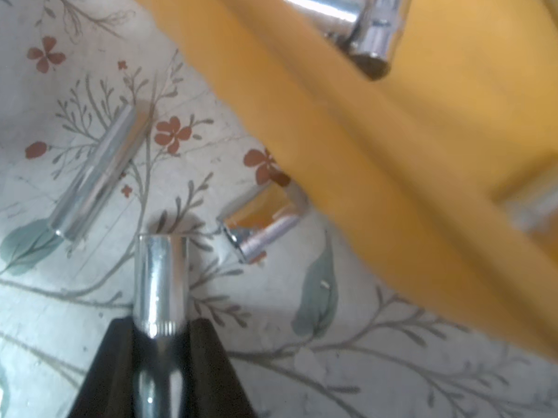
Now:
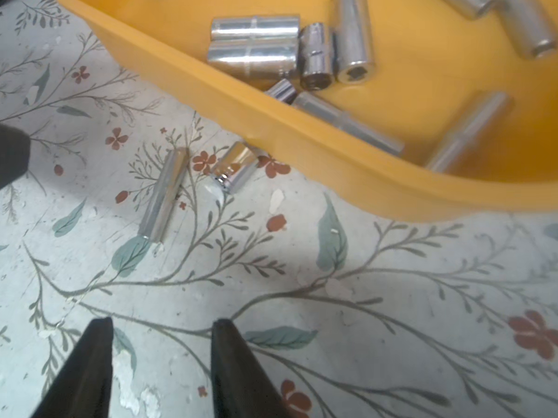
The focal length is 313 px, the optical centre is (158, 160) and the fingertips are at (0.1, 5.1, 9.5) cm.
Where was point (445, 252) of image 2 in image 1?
[449, 346]
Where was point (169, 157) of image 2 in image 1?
[124, 112]
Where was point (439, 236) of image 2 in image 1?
[448, 325]
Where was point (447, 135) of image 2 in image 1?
[505, 205]
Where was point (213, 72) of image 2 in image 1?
out of view
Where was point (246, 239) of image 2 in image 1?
[206, 265]
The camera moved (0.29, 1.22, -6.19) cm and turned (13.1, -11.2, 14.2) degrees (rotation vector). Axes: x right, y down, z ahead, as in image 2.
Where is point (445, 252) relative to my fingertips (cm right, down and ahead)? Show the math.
In image 1: (449, 346)
Lens distortion: small
With the camera's turn undone = (449, 346) rotated by (-13.1, 11.2, -14.2) degrees = (745, 405)
Shift in x = 745 - 445 = 300 px
Pixels from centre = 745 - 158 = 587 px
Depth = (focal length * move right - pixels from centre * move ahead) / shift = (313 * 0.29 - 587 * (-6.19)) / 300 = (90.77 - (-3633.53)) / 300 = 3724.3 / 300 = 12.4 cm
Right of the camera ≈ 11.4 cm
Down from the camera ≈ 3.4 cm
Offset = (right, down, depth) - fingertips = (11.4, 3.4, 12.4) - (0.1, 5.1, 9.5) = (11.3, -1.7, 2.9) cm
If I closed now, would that point be between the fingertips? no
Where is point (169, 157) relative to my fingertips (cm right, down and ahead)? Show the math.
In image 1: (124, 112)
Lens distortion: small, but non-square pixels can throw off triangulation
Estimated depth ≈ 17.3 cm
Right of the camera = (x - centre x) * depth / focal length = (169 - 158) * 17.3 / 313 = 0.6 cm
Down from the camera = (y - centre y) * depth / focal length = (157 - 160) * 17.3 / 313 = -0.2 cm
Offset = (right, down, depth) - fingertips = (0.6, -0.2, 17.3) - (0.1, 5.1, 9.5) = (0.5, -5.3, 7.8) cm
If I closed now, would that point be between the fingertips? no
